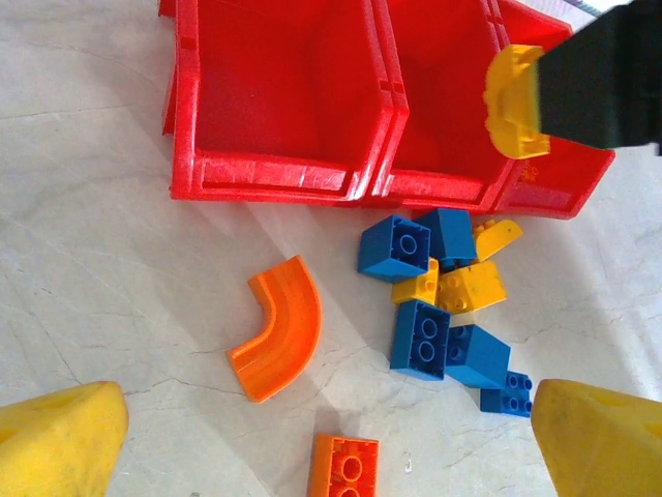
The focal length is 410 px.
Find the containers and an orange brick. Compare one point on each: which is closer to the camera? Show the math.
Containers: pixel (279, 94), depth ≈ 29.9 cm
Orange brick: pixel (345, 471), depth ≈ 22.9 cm
Depths: 22.9 < 29.9
Closer: orange brick
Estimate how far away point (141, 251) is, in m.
0.228
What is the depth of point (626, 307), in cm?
43.8
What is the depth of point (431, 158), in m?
0.352
